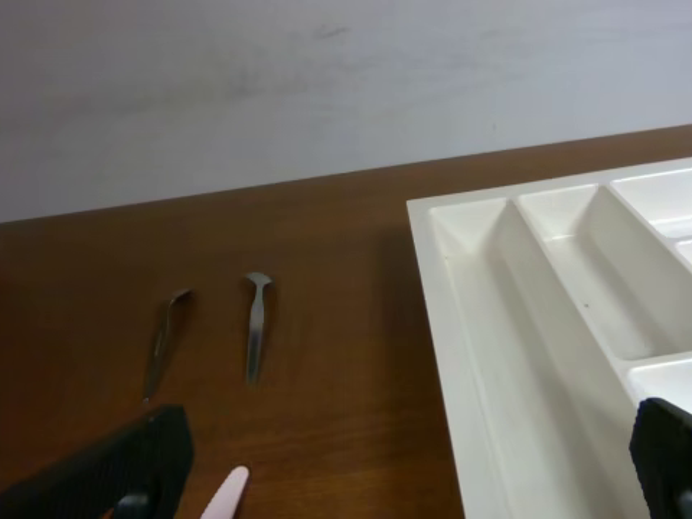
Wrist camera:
Query: Panning which way, right or left, would carry the tray at (665, 280) out of view before it ever reaches the centre?
Result: left
Query: Which side of centre would the metal utensil at (156, 362) appear on in a copy of this photo wrongly mirrored left-to-right twice, right or left?
Result: left
